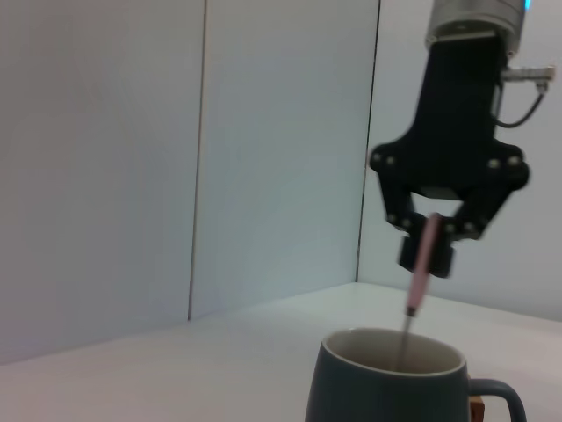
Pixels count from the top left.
What's the camera's distance to point (551, 242)? No need to be exact.

~81 centimetres

Let me know the depth of point (76, 374). No need to be exact.

~47 centimetres

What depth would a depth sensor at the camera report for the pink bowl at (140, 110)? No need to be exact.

Not in this picture

distance camera the cup at (386, 396)
No need to be exact.

~25 centimetres

